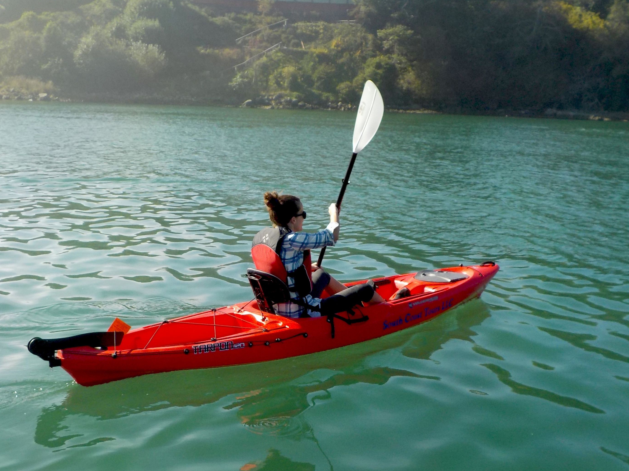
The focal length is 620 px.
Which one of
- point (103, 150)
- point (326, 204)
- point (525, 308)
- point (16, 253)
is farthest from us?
point (103, 150)

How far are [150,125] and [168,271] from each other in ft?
79.8

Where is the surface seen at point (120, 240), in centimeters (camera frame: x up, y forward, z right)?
(-7, 989, -309)

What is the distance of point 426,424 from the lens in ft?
16.1

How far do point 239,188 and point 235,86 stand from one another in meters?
43.9

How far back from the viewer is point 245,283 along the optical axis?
802 cm

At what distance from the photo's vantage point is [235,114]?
43.8m

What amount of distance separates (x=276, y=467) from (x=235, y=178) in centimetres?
1261

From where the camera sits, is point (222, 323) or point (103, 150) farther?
point (103, 150)

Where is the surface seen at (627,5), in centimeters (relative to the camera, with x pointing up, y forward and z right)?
(2060, 5581, 2798)

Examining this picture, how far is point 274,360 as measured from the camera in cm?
582

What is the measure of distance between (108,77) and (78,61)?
116 inches

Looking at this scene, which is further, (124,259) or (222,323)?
(124,259)

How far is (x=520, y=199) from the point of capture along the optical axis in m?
14.6

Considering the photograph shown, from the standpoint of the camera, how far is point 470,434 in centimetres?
477

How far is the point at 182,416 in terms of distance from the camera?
4.91 meters

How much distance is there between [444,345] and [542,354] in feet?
3.20

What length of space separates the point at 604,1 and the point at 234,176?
55231 millimetres

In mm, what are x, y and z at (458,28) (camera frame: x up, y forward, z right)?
(19228, 57868, 13332)

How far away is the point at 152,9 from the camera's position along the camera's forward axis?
213 ft

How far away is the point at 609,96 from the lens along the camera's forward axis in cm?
5403

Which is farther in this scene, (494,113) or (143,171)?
(494,113)

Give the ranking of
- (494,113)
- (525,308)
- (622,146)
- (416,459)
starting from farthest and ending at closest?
(494,113) > (622,146) > (525,308) > (416,459)
